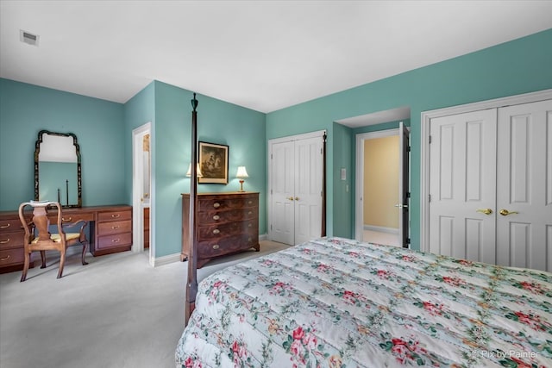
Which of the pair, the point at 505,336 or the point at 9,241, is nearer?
the point at 505,336

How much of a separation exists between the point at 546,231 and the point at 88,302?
15.4ft

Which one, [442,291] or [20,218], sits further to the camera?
[20,218]

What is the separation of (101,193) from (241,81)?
333 centimetres

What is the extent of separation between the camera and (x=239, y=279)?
1.40m

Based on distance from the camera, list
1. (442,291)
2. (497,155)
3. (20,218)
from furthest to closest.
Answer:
(20,218), (497,155), (442,291)

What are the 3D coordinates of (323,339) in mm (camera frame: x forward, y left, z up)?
(922, -186, -615)

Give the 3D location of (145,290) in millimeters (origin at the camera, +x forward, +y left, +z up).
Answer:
(2691, 1512, -1238)

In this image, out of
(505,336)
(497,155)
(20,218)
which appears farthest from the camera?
(20,218)

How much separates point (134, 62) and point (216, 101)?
1468mm

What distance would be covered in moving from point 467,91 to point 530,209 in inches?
56.2

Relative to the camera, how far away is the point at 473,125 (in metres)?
2.69

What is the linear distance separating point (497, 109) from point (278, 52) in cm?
250

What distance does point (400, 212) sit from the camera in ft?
9.86

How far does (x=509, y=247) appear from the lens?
2482 mm

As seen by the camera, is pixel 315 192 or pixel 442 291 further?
pixel 315 192

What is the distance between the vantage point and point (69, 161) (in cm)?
401

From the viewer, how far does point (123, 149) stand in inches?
179

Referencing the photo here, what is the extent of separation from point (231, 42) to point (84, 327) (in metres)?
3.04

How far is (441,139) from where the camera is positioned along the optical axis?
2.90 metres

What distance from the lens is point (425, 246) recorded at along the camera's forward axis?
298 centimetres

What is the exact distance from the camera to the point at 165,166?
3527 mm

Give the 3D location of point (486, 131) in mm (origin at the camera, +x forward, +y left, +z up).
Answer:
(2609, -2357, 590)
